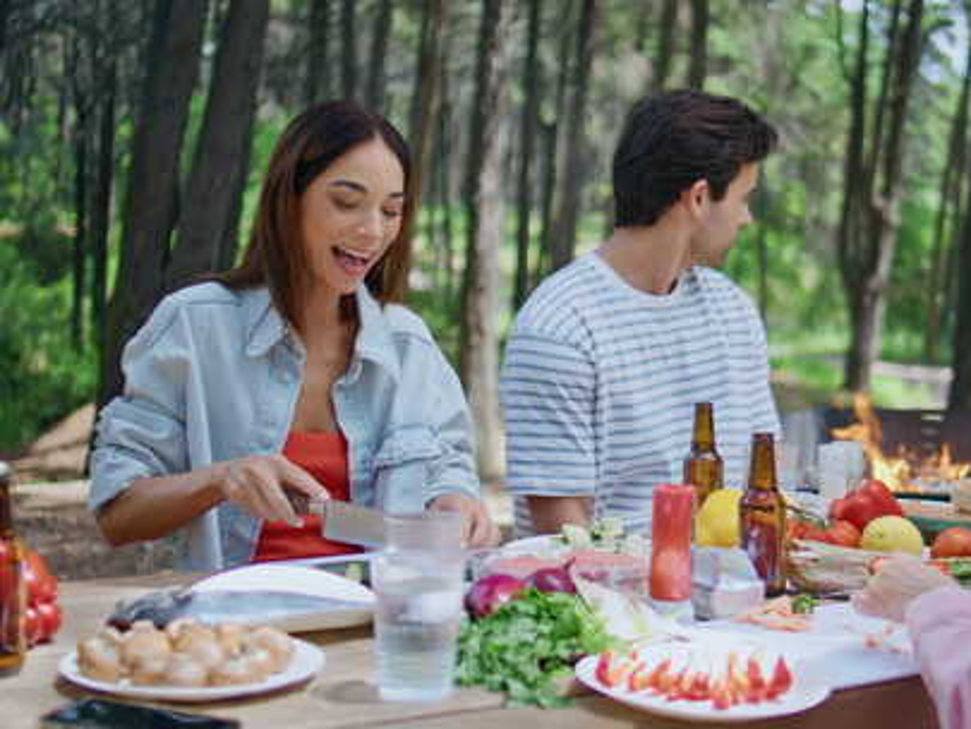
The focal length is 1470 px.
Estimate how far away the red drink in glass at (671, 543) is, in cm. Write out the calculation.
Opposite edges: (674, 484), (669, 603)
Physical size ≈ 20.4 cm
Size in pixels = √((674 − 669)² + (603 − 484)²) = 119 px
Distance = focal length × physical size ÷ size in pixels = 1470 × 20.4 ÷ 119 = 252.0 cm
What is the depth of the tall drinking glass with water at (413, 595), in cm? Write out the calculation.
Opposite edges: (419, 512), (418, 702)
Physical size ≈ 26.9 cm
Size in pixels = √((419 − 418)² + (702 − 512)²) = 190 px
Distance = focal length × physical size ÷ size in pixels = 1470 × 26.9 ÷ 190 = 208.1 cm
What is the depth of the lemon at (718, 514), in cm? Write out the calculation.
Opposite edges: (724, 487), (724, 547)
Physical size ≈ 11.8 cm
Size in pixels = 547 − 487 = 60 px
Distance = focal length × physical size ÷ size in pixels = 1470 × 11.8 ÷ 60 = 289.1 cm
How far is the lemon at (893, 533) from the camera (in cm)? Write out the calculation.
Opposite edges: (860, 537), (924, 541)
Physical size ≈ 13.5 cm
Size in pixels = √((924 − 860)² + (541 − 537)²) = 64 px
Distance = focal length × physical size ÷ size in pixels = 1470 × 13.5 ÷ 64 = 310.1 cm
